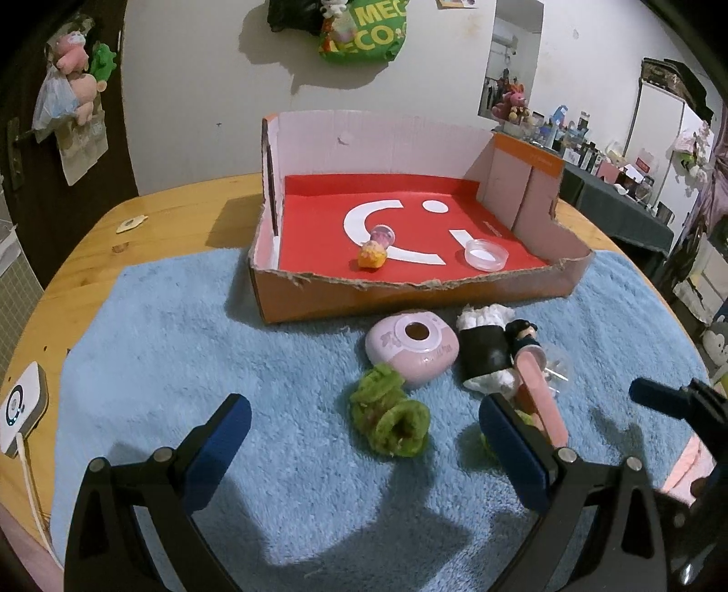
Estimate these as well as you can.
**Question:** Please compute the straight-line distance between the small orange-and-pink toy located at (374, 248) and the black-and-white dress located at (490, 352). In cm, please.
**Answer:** Approximately 10.9 centimeters

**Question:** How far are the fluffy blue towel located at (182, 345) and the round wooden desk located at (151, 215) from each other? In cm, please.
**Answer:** Approximately 29.1 centimeters

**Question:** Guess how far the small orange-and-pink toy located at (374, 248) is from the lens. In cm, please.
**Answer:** Approximately 20.1 centimeters

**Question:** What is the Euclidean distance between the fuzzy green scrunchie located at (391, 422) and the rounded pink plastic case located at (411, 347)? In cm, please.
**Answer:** Approximately 4.4 centimeters

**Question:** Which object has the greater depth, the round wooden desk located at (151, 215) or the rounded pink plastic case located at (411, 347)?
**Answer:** The round wooden desk

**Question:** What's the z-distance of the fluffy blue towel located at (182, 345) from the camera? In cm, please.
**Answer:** Approximately 15.6 centimeters

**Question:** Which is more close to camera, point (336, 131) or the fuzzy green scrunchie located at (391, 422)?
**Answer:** The fuzzy green scrunchie located at (391, 422)

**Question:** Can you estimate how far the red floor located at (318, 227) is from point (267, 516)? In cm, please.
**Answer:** Approximately 24.0 centimeters

